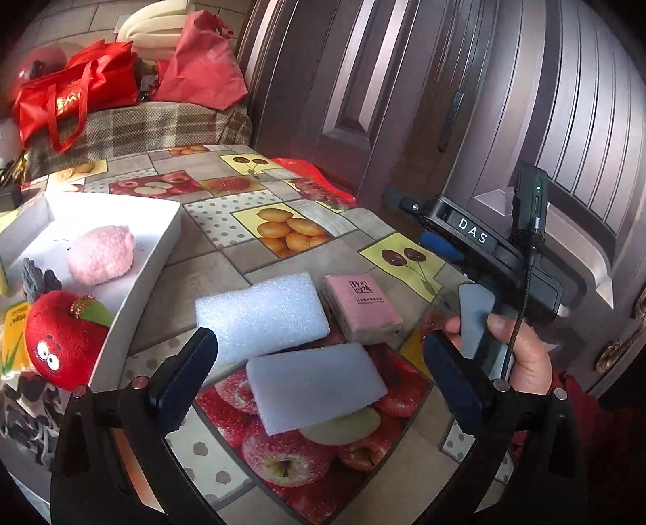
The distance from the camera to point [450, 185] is 21.4 inches.
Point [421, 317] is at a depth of 10.4 inches.
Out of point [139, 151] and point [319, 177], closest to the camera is point [139, 151].
